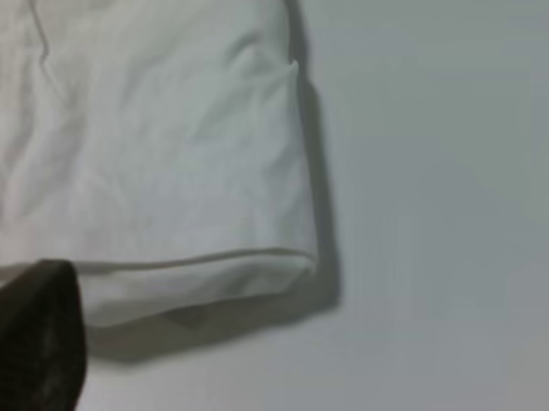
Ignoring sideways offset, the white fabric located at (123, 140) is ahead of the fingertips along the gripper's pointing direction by 11.1 in.
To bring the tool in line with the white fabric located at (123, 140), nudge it left.
